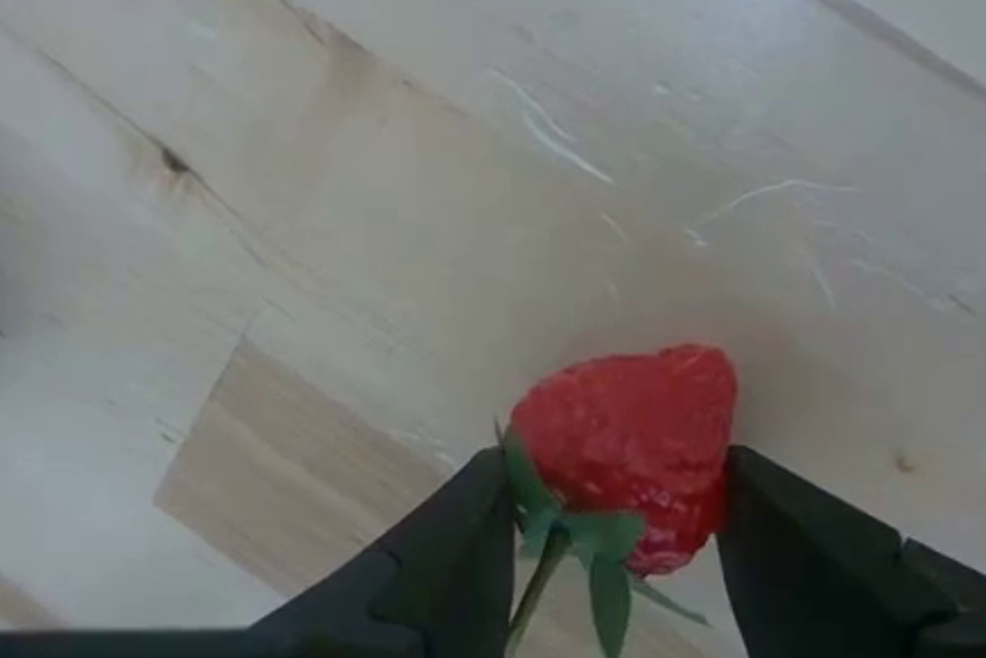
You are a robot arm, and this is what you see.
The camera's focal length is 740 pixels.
Guess how far the red strawberry is from the lens. (in centimeters) Round it.

10 cm

